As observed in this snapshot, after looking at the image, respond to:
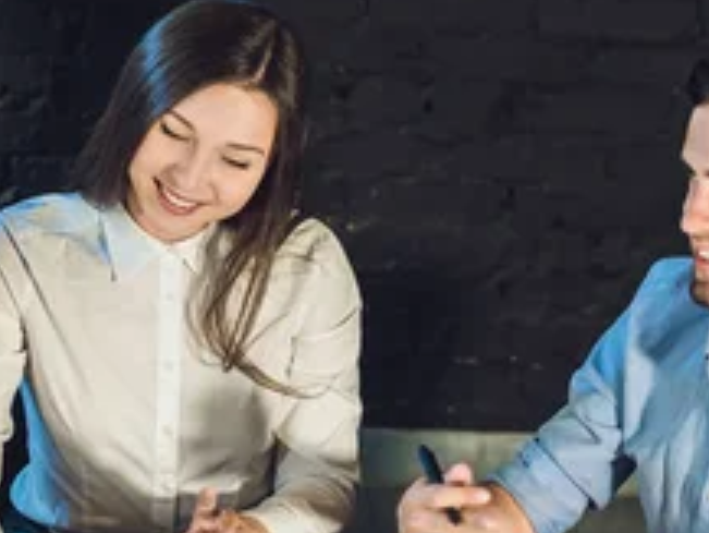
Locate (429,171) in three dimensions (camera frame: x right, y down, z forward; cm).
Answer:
(14, -17, 372)

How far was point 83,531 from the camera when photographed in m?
2.73

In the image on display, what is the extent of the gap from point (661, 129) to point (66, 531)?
1472mm

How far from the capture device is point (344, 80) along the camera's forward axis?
142 inches

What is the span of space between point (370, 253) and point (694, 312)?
138cm

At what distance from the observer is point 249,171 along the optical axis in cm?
246

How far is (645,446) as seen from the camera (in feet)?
8.09

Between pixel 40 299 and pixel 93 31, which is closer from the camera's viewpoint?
pixel 40 299

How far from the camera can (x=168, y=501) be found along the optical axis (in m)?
2.71

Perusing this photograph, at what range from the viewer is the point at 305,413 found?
2.64 metres

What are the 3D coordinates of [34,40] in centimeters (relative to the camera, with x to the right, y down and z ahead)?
(-57, -40, 354)

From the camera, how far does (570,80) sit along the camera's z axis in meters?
3.65

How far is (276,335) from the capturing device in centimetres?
263

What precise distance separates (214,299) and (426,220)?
1.22m

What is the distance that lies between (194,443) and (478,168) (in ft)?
3.92

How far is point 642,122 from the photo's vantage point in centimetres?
368

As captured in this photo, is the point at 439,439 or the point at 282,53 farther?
the point at 439,439

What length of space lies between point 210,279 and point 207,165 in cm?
22

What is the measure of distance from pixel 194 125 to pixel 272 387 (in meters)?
0.40

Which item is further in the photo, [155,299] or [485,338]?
[485,338]

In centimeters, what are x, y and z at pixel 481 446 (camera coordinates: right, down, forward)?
(25, 35, 396)
